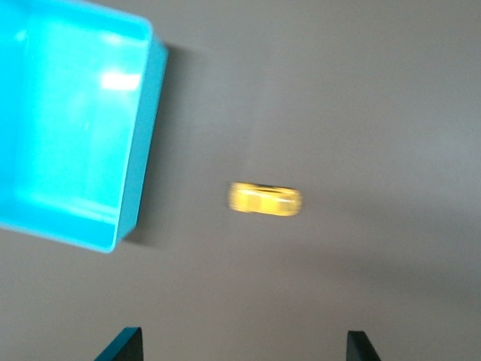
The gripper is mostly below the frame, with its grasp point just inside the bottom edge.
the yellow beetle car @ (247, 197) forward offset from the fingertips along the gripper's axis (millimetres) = 429
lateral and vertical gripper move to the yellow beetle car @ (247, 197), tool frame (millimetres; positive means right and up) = -23, 61
